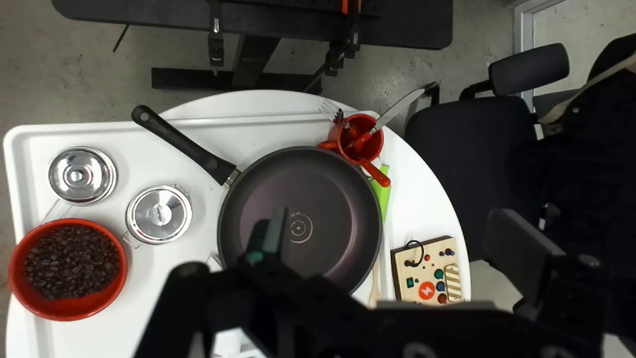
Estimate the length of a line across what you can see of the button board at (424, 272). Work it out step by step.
Actual size ~ 15.0 cm
Edge pixels: (392, 276), (459, 268)
Apparent size = sqrt((459 - 392)**2 + (276 - 268)**2) = 67 px
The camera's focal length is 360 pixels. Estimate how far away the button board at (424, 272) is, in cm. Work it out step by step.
Depth = focal length * actual size / apparent size = 360 * 15.0 / 67 = 80.6 cm
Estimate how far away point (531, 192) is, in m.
1.148
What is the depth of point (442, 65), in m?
1.644
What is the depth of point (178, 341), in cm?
8.0
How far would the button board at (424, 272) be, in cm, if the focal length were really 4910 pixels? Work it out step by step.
Depth = focal length * actual size / apparent size = 4910 * 15.0 / 67 = 1099.3 cm
